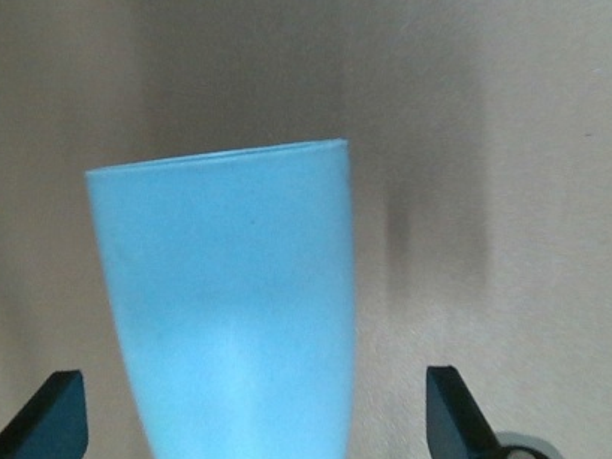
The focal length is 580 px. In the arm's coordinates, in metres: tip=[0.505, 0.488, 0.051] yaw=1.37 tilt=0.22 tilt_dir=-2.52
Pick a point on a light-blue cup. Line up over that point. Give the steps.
Light-blue cup: at (226, 247)
Where the gripper would land: (257, 378)
Offset right in the image: about -0.001 m
Offset up in the image: about 0.041 m
Image right, in the arm's axes = (cos(yaw), sin(yaw)) = (cos(1.37), sin(1.37)) = (0.199, 0.980)
Image up, in the arm's axes = (-sin(yaw), cos(yaw)) = (-0.980, 0.199)
Move = offset right * image right + offset up * image up = -0.001 * (0.199, 0.980) + 0.041 * (-0.980, 0.199) = (-0.040, 0.007) m
New position = tip + move = (0.505, 0.488) + (-0.040, 0.007) = (0.465, 0.495) m
Length of the move = sqrt((-0.040)^2 + 0.007^2) = 0.041 m
Lined up before moving (within 0.02 m)? 0.041 >= 0.02, so no
